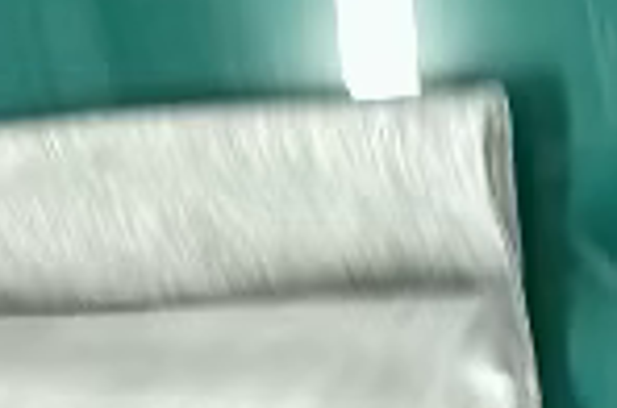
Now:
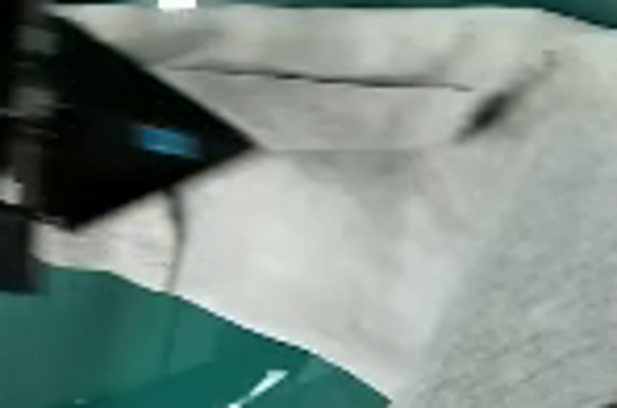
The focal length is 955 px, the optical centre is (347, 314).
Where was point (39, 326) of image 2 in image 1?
out of view
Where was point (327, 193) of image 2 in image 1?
out of view
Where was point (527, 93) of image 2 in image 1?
out of view
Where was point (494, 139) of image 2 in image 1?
out of view
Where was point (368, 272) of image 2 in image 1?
out of view
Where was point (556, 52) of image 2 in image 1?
out of view
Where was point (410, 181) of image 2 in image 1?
out of view
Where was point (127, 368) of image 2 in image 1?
out of view
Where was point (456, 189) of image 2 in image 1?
out of view
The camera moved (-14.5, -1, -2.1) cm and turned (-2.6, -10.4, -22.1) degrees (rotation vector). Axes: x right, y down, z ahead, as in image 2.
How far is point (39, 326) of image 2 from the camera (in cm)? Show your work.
Same point in image 1: out of view, so can't triangulate
Depth by eye: about 62.9 cm
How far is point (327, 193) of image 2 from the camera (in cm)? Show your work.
Same point in image 1: out of view, so can't triangulate
Depth by eye: about 42.4 cm
